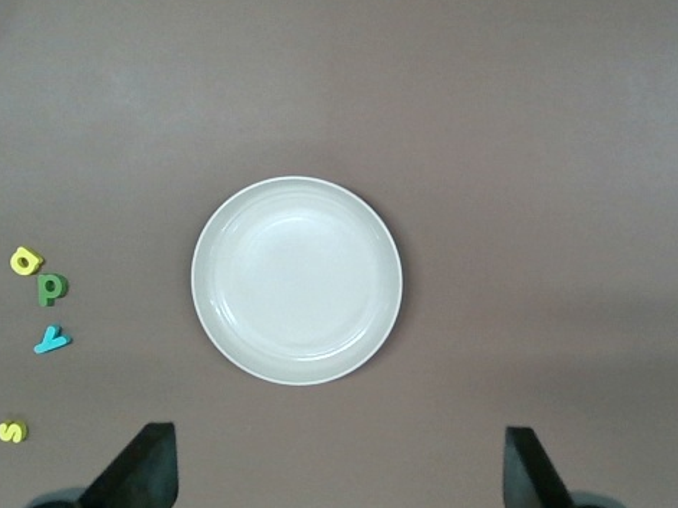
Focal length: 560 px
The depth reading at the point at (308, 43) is 20.4 in.
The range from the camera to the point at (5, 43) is 21.6 in.
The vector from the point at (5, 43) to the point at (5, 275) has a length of 8.9 in.
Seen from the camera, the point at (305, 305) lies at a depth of 21.6 in.
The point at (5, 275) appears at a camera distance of 22.9 in.
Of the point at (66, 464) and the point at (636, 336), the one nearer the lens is the point at (636, 336).
